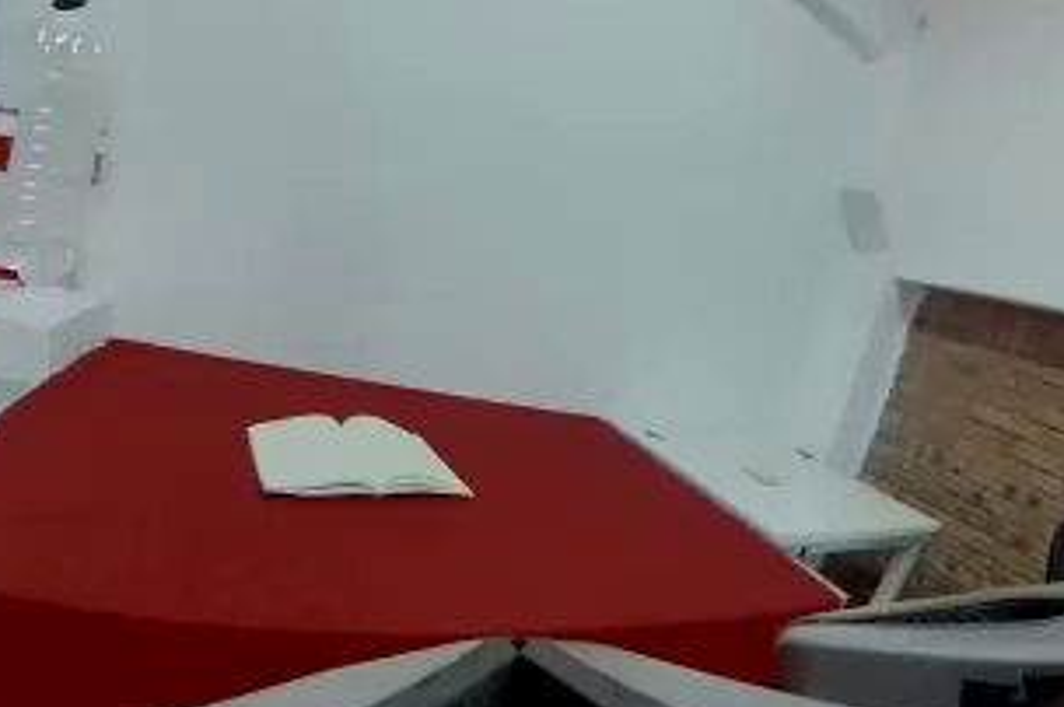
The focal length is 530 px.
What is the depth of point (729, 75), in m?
1.263
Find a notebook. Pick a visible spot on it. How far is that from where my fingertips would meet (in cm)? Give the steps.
Where the fingertips would meet: pixel (548, 630), depth: about 11.0 cm
Notebook: pixel (358, 460), depth: about 72.2 cm
Forward = object depth - fingertip depth = 72.2 - 11.0 = 61.2 cm
Right of the fingertips: about -22.4 cm
Down from the fingertips: about 4.9 cm
Distance = sqrt(forward^2 + right^2 + down^2) = sqrt(61.2^2 + (-22.4)^2 + 4.9^2) = 65.4 cm
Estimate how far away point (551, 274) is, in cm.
126.2
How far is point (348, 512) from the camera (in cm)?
63.0
